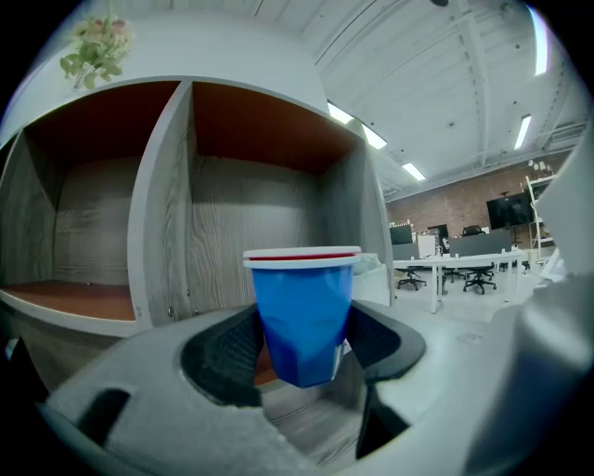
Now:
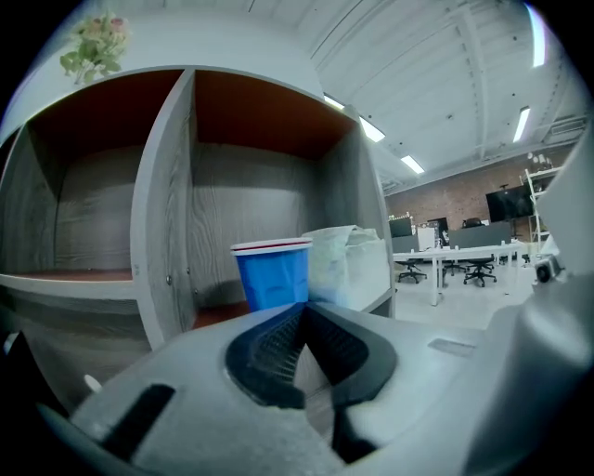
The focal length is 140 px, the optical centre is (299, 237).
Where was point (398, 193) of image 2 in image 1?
[399, 200]
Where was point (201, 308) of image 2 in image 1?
hidden
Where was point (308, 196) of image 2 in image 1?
[310, 212]
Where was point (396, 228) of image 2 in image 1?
[397, 235]
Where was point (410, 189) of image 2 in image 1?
[411, 195]
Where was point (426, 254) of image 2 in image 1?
[426, 261]
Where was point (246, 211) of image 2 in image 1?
[247, 229]
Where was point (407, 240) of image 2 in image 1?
[408, 247]
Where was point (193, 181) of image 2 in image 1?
[192, 198]
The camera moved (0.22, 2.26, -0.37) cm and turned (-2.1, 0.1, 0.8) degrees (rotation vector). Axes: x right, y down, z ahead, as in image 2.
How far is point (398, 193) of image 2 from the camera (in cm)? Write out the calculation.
In image 1: (399, 200)
Lens distortion: too large to triangulate
Depth ≈ 435.5 cm
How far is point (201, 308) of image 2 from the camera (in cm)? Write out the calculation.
In image 1: hidden, so can't triangulate
Depth ≈ 16.5 cm
